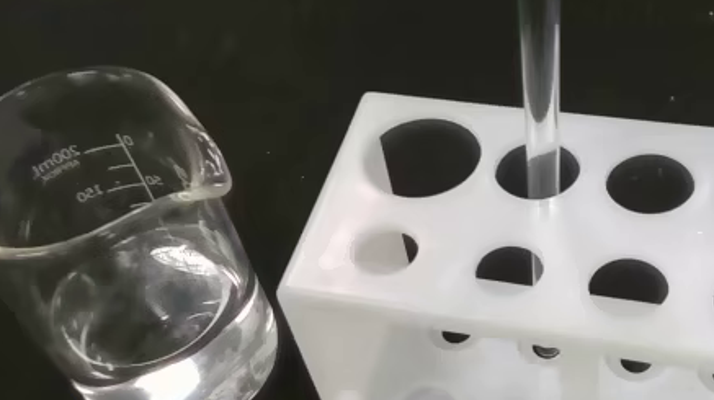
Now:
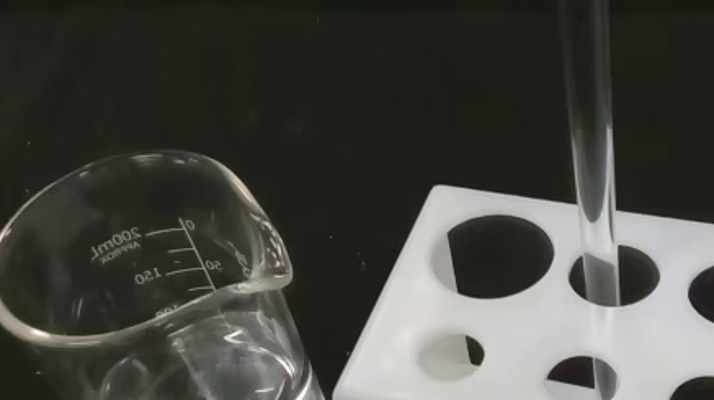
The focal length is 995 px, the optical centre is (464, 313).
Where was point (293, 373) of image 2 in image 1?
[238, 283]
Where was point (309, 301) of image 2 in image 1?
[253, 220]
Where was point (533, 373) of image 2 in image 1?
[464, 263]
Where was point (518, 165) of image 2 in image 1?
[449, 76]
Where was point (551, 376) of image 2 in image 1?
[481, 266]
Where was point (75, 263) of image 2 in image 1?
[21, 184]
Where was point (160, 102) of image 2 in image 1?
[88, 25]
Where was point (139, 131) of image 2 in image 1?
[69, 55]
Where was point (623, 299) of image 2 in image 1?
[546, 193]
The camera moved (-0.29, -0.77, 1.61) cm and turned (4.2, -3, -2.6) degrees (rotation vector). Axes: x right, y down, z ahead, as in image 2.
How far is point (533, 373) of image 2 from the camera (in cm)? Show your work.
Match in image 1: (464, 263)
Lens distortion: small
With the camera's turn undone = (464, 263) rotated by (-4.2, 3, 2.6) degrees = (517, 337)
Shift in y = 337 − 373 = -36 px
Pixels from centre = 337 − 313 = 24 px
Depth = (focal length × move down − pixels from centre × move ahead) / shift = (995 × (-0.77) − 24 × 1.61) / (-36) = (-766.15 − 38.64) / (-36) = -804.79 / (-36) = 22.4 cm
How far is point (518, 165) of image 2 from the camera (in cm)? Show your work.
Match in image 1: (449, 76)
Lens distortion: small
With the camera's turn undone = (449, 76) rotated by (-4.2, 3, 2.6) degrees = (510, 152)
Shift in y = 152 − 165 = -13 px
Pixels from centre = 152 − 313 = -161 px
Depth = (focal length × move down − pixels from centre × move ahead) / shift = (995 × (-0.77) − (-161) × 1.61) / (-13) = (-766.15 − (-259.21)) / (-13) = -506.94 / (-13) = 39.0 cm
